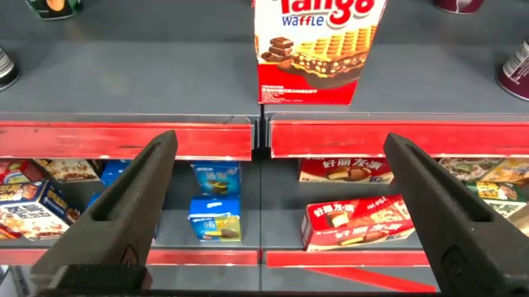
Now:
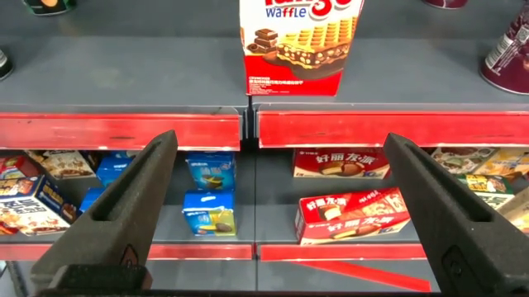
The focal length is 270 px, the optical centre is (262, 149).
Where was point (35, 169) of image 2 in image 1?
[38, 173]
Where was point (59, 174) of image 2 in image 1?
[63, 178]
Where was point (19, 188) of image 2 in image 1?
[23, 193]
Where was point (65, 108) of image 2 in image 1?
[72, 116]
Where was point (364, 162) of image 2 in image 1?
[371, 168]
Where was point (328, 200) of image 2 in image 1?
[336, 206]
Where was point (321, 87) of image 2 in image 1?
[335, 96]
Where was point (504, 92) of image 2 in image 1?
[523, 102]
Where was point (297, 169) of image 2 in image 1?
[303, 174]
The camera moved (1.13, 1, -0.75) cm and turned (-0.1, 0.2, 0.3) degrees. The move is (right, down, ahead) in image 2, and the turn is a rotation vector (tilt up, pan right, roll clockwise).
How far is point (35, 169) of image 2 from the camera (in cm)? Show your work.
Match in image 1: (38, 173)
Lens distortion: small
Corrected for the turn = (38, 173) rotated by (0.1, -0.2, -0.3) degrees = (37, 174)
Parallax in y = 174 − 169 = 5 px, too small to triangulate
Estimated depth ≈ 61.2 cm
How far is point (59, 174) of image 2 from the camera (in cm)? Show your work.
Match in image 1: (63, 178)
Lens distortion: small
Corrected for the turn = (63, 178) rotated by (0.1, -0.2, -0.3) degrees = (62, 179)
Parallax in y = 179 − 174 = 5 px, too small to triangulate
Estimated depth ≈ 63.5 cm
